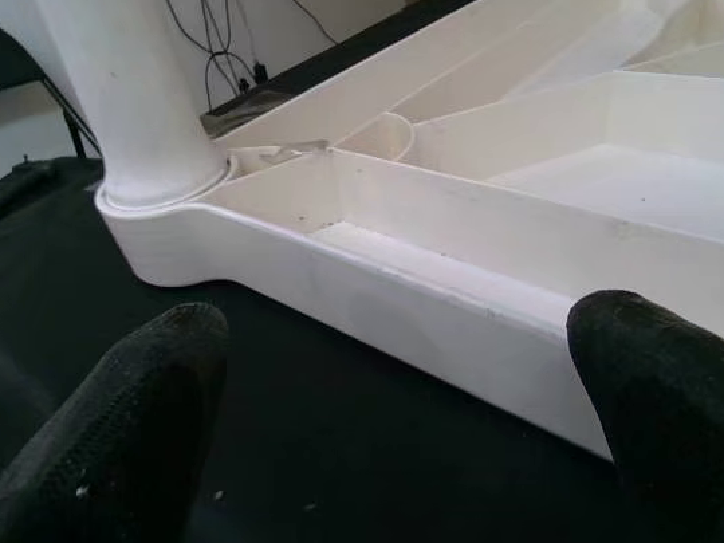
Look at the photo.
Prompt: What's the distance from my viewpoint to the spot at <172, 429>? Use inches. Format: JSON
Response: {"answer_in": 2.9}

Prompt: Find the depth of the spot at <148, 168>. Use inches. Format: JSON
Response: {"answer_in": 8.4}

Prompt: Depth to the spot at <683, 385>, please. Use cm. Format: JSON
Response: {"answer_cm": 7.1}

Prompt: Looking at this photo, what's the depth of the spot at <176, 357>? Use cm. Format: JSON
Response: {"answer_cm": 7.8}

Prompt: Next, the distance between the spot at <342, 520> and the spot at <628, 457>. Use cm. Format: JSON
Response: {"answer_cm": 8.5}

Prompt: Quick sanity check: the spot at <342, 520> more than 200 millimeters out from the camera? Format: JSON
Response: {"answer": false}

